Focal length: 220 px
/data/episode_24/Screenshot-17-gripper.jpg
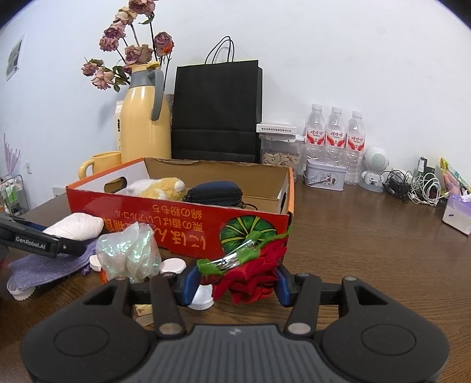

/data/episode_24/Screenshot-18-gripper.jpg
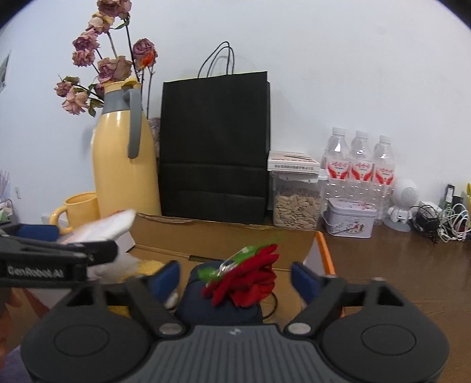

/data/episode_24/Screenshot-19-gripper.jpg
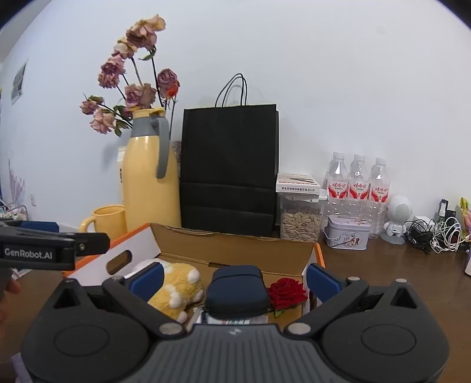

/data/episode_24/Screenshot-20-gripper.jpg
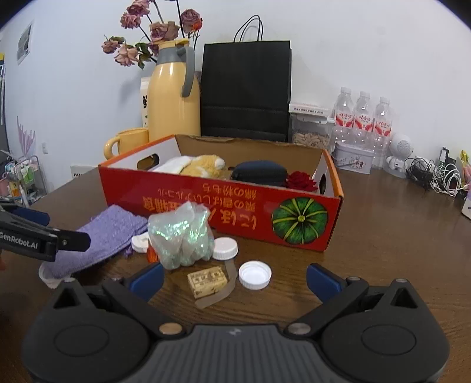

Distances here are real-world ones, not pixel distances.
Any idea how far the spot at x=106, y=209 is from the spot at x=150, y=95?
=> approx. 316 millimetres
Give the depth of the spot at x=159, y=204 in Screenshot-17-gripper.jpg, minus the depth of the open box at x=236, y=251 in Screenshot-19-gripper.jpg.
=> -162 millimetres
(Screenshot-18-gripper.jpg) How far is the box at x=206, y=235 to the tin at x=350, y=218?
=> approx. 290 millimetres
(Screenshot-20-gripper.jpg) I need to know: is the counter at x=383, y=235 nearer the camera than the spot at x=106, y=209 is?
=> yes
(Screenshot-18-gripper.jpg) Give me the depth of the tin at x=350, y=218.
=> approx. 404 millimetres
